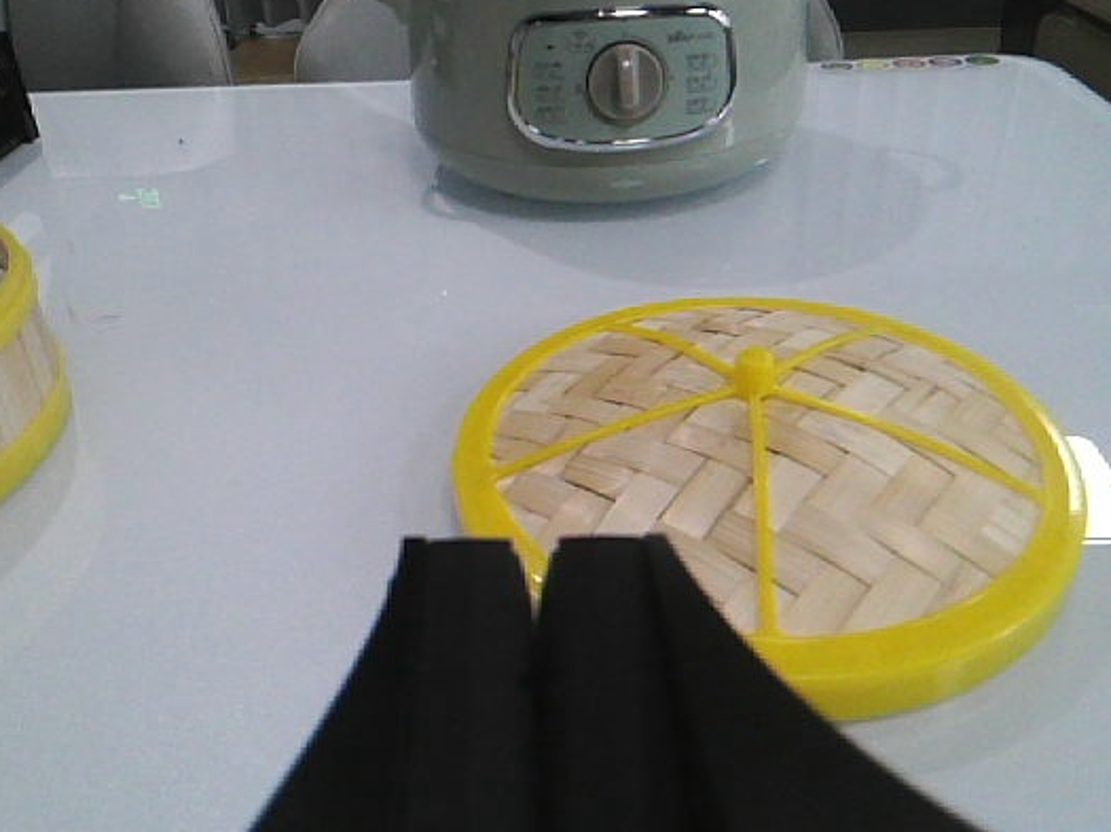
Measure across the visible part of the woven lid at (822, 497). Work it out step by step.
True size ≈ 21.3 cm
Edges: (516, 360), (1056, 603)
Size in the image = √((1056 − 516)² + (603 − 360)²) = 592 px
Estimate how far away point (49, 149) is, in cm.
74.7
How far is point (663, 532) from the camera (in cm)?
32.4
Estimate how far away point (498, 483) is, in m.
0.360
